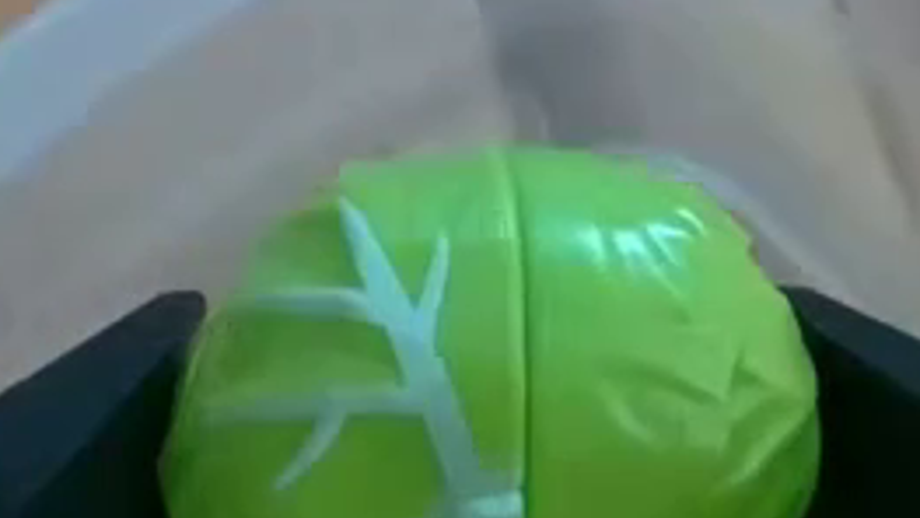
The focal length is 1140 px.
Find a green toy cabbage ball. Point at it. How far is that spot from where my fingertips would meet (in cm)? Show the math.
Where the fingertips would meet: pixel (503, 339), depth: about 10.9 cm
Green toy cabbage ball: pixel (494, 439), depth: about 7.5 cm
Ahead = object depth - fingertip depth = 7.5 - 10.9 = -3.4 cm
Right of the fingertips: about -0.4 cm
Down from the fingertips: about 0.1 cm
Straight-line distance = sqrt(ahead^2 + right^2 + down^2) = sqrt((-3.4)^2 + (-0.4)^2 + 0.1^2) = 3.4 cm
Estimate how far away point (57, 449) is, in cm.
7.3
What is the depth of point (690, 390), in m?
0.077
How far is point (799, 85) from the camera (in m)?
0.139
